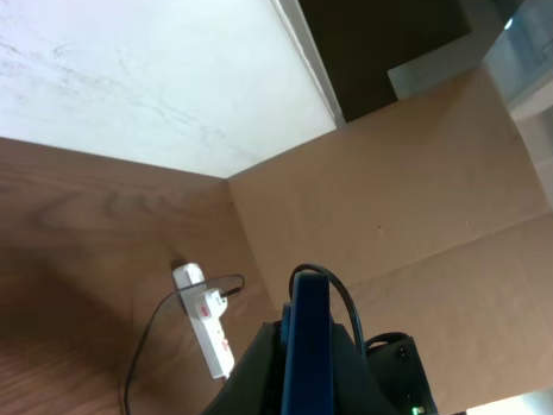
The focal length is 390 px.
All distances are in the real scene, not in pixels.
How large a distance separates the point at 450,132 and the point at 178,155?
2.197 ft

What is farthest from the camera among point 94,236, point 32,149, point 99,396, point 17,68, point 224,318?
point 224,318

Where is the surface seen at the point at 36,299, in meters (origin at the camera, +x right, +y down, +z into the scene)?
(-0.261, 0.100, 0.441)

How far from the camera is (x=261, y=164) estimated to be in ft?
3.680

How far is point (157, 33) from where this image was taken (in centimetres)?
38.5

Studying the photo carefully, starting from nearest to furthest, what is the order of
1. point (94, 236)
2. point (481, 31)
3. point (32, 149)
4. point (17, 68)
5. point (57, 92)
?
1. point (17, 68)
2. point (57, 92)
3. point (32, 149)
4. point (94, 236)
5. point (481, 31)

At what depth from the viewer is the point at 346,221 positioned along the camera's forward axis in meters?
1.044

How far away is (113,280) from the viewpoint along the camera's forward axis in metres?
0.564

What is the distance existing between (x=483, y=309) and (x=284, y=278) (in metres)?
0.527

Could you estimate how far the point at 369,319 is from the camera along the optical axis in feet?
3.345

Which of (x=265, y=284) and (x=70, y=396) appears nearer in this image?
(x=70, y=396)

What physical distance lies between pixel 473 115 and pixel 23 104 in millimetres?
935

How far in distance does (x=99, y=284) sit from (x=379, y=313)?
2.372 ft

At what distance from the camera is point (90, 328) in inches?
19.46

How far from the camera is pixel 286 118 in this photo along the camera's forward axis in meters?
0.793

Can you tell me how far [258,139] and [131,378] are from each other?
0.534m

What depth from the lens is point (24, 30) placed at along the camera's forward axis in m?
0.330

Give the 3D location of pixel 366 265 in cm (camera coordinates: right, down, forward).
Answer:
(24.5, 15.7, 102.5)

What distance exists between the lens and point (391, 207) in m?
1.007

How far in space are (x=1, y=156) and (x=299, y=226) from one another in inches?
28.77

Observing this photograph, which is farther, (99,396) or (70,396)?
(99,396)

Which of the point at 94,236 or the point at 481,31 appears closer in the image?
the point at 94,236

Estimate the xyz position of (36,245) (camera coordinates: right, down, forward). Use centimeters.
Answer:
(-27.8, 4.4, 46.9)
